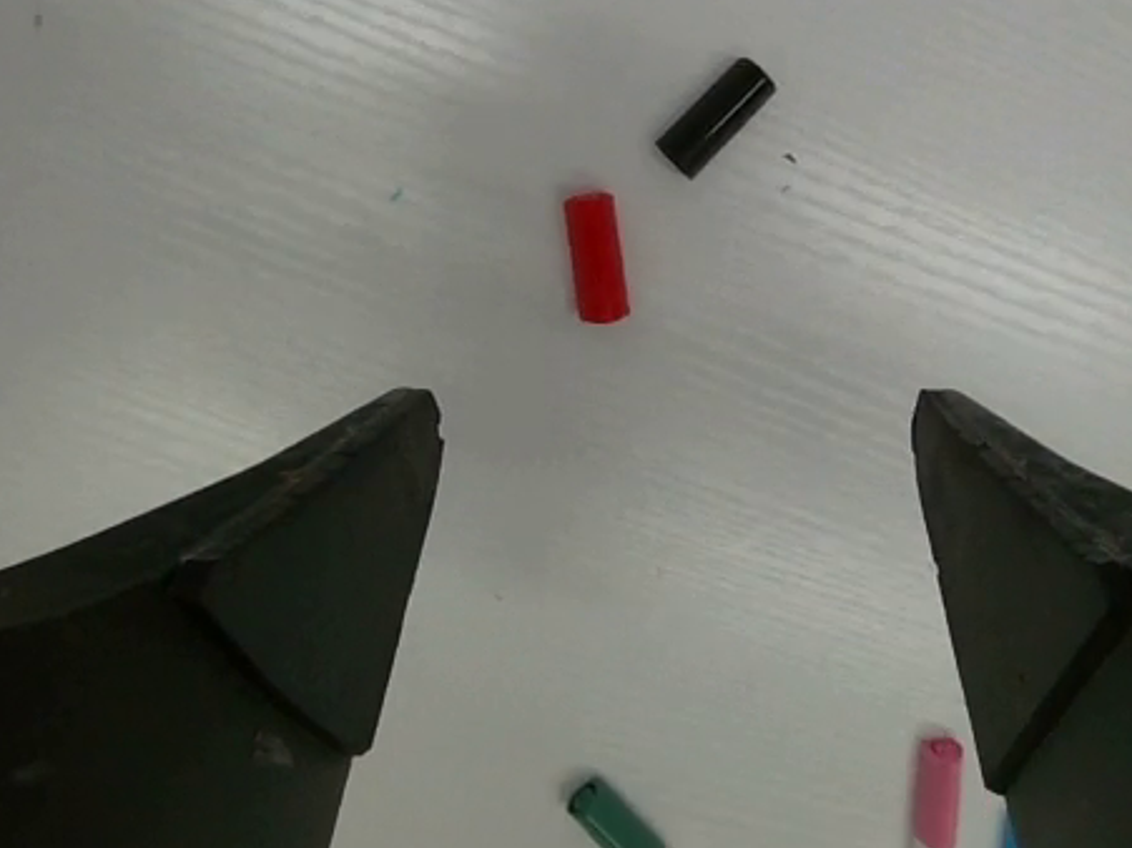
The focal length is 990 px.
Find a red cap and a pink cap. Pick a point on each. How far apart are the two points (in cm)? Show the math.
Red cap: pixel (591, 212), depth ~ 23.4 cm
Pink cap: pixel (937, 806), depth ~ 28.4 cm
Difference in the image plane ~ 19.3 cm
Depth difference = 28.4 - 23.4 = 5.0 cm
Straight-line distance = sqrt(difference in the image plane**2 + depth difference**2) = sqrt(19.3**2 + 5.0**2) = 19.9 cm
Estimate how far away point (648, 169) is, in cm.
24.1
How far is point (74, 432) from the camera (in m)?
0.226
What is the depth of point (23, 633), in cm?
6.2
